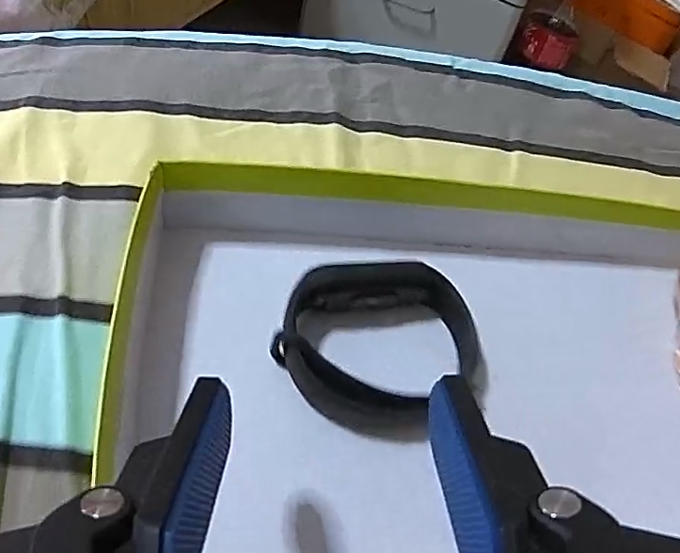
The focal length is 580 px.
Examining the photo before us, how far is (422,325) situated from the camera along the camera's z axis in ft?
0.657

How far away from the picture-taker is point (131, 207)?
0.206m

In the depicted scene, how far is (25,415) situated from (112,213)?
3.24 inches

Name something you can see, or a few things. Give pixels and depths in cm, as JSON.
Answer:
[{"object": "black wristband", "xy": [384, 339], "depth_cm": 19.5}]

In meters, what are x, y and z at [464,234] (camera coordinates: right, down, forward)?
(0.048, -0.016, 0.219)

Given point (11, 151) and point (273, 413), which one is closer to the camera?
point (273, 413)

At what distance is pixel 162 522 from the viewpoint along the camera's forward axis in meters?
0.076

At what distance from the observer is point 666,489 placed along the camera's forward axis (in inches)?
7.12

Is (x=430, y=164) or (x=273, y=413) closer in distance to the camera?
(x=273, y=413)

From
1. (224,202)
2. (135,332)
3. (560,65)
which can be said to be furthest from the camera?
(560,65)

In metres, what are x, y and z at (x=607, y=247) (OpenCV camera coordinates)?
(0.116, -0.011, 0.233)

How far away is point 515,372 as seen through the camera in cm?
19.7

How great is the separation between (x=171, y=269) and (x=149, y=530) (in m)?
0.129

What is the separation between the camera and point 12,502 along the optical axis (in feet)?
0.460

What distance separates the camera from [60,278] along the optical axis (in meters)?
0.184

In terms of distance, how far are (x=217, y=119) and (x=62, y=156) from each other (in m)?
0.069

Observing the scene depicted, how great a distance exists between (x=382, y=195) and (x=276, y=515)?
112 mm

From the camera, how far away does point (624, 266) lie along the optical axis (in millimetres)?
239
